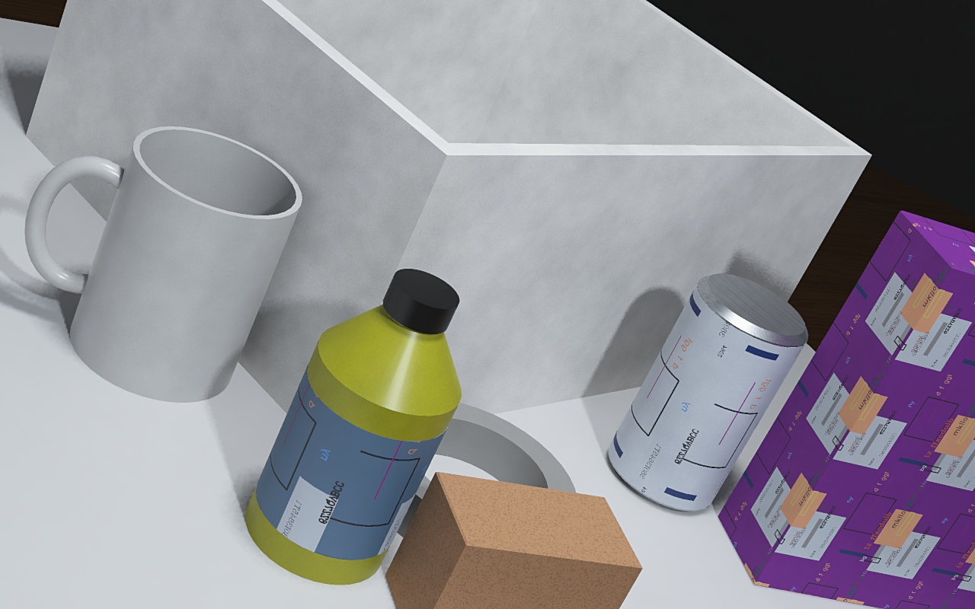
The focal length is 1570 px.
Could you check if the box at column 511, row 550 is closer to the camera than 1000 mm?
Yes.

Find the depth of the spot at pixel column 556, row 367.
About 896 mm.

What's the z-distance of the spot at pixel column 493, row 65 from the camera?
About 1176 mm.

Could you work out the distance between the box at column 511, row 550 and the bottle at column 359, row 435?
About 80 mm.

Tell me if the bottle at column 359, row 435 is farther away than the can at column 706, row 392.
No.

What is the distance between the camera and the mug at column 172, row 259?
About 724 mm.

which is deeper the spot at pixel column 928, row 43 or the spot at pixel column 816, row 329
The spot at pixel column 928, row 43.

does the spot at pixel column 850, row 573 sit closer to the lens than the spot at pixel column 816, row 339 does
Yes.

